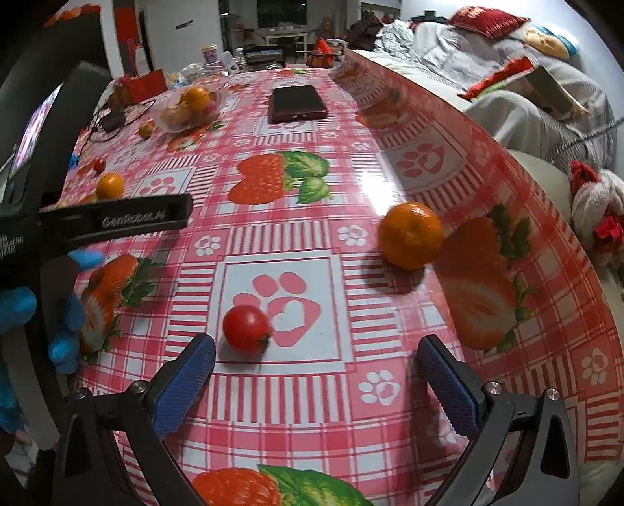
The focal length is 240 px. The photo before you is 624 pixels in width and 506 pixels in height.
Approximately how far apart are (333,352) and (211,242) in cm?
10.6

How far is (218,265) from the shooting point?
14.3cm

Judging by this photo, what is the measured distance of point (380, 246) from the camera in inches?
5.24

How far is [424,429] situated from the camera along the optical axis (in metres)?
0.080

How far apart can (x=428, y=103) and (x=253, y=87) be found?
15.22 inches

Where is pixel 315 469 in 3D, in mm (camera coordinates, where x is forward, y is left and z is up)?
(72, -1, -91)

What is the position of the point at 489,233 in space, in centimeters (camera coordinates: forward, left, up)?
(12.2, -11.0, 1.4)

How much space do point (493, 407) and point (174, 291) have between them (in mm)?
166

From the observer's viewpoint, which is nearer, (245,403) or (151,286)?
(245,403)

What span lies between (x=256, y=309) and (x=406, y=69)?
1.629 m

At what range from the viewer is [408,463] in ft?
0.229

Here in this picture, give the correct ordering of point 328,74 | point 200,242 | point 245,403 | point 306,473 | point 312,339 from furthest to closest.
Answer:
point 328,74 > point 200,242 > point 312,339 > point 245,403 > point 306,473

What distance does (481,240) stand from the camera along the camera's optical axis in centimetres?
12.5

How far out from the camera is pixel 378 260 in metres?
0.142

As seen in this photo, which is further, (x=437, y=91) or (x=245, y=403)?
(x=437, y=91)

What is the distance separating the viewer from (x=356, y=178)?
0.629ft

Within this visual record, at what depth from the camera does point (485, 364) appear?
0.304 ft

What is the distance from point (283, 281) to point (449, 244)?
10.7 cm

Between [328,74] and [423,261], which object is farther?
[328,74]

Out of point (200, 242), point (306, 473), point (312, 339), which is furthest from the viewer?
point (200, 242)

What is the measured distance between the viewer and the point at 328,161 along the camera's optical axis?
8.22 inches

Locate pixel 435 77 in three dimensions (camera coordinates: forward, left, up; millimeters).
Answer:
(1016, -713, 1050)

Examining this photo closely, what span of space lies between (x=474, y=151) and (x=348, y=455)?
198mm
